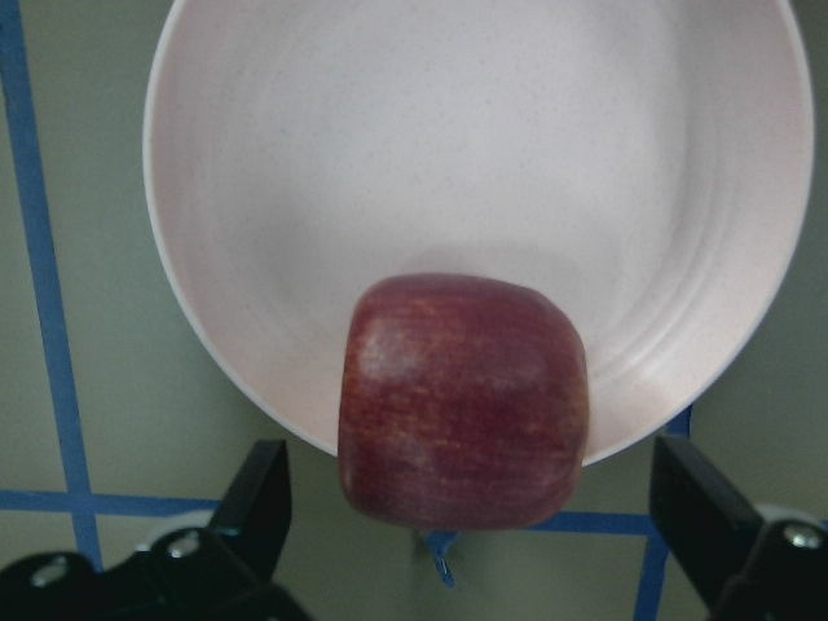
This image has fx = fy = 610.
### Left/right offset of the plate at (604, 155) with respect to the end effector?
right 0.046 m

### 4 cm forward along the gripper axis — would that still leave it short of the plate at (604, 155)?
yep

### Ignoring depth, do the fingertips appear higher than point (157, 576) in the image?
yep

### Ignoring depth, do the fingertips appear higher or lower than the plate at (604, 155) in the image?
lower

